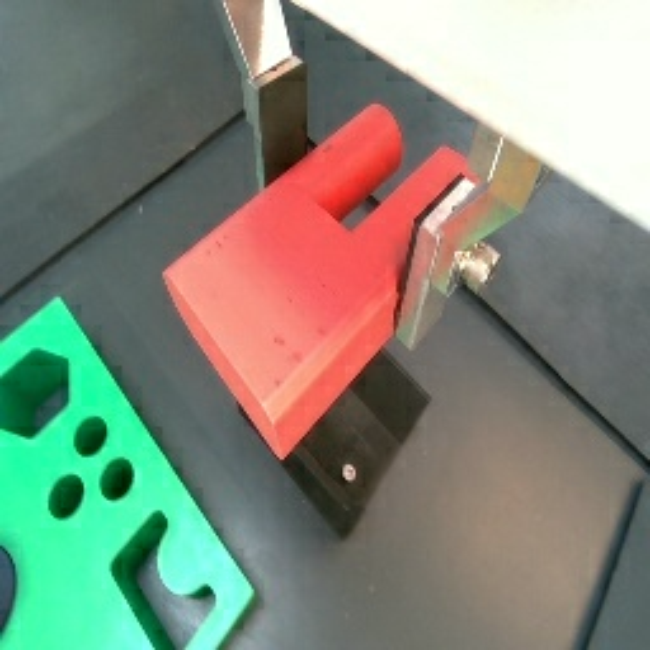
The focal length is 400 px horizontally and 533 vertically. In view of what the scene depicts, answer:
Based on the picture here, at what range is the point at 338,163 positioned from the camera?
6.51 inches

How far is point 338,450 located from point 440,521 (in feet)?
0.305

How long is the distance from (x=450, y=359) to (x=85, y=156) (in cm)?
38.1

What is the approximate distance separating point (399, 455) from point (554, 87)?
0.992 feet

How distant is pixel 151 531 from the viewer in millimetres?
273

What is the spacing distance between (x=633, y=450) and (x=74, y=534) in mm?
457

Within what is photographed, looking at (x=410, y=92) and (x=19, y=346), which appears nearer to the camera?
(x=19, y=346)

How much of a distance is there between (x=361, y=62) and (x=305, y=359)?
1.270ft

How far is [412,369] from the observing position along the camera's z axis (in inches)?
14.64

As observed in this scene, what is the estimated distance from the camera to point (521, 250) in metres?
0.380

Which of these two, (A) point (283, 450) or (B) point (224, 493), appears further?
(B) point (224, 493)

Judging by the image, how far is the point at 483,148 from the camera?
0.329 feet

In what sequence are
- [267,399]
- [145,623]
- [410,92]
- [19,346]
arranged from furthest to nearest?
[410,92], [19,346], [145,623], [267,399]

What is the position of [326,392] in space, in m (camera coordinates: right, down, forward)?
(0.003, 0.016, 0.130)

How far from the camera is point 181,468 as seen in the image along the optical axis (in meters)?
0.321

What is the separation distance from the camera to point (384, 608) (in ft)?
0.968

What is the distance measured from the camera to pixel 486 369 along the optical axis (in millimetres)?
379

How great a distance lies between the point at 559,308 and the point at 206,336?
0.357 m

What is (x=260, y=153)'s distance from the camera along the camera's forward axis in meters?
0.162

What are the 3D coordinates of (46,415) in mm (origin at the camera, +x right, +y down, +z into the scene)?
(-223, 54, 324)

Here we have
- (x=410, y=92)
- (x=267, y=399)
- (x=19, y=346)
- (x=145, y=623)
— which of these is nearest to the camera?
(x=267, y=399)

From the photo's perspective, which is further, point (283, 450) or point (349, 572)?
point (349, 572)

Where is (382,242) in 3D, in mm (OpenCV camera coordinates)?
(23, -22, 140)
